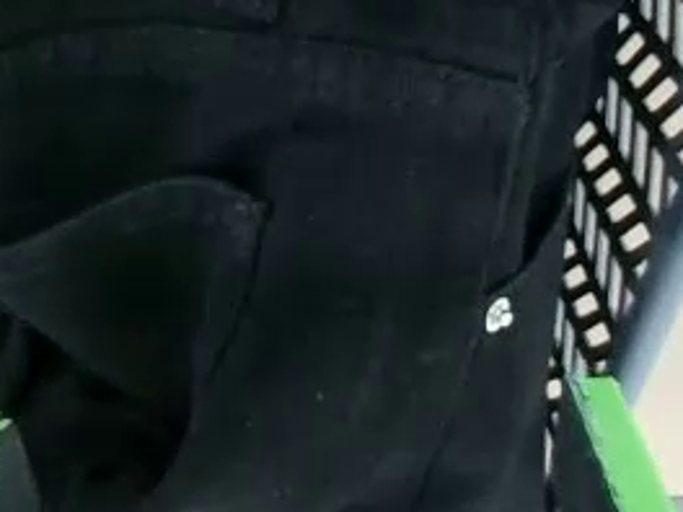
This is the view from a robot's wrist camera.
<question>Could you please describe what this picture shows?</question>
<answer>A close-up of dark black fabric with seams and a small white mark, beside a black-and-white patterned surface, with bright green gripper tips at the lower edges.</answer>
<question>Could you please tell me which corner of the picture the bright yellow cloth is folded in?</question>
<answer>The cloth is black, not yellow.</answer>
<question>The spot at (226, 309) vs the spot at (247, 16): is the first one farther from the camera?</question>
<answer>Yes.</answer>
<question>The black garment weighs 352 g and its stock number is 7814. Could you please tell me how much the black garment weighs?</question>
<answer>It weighs 352 g.</answer>
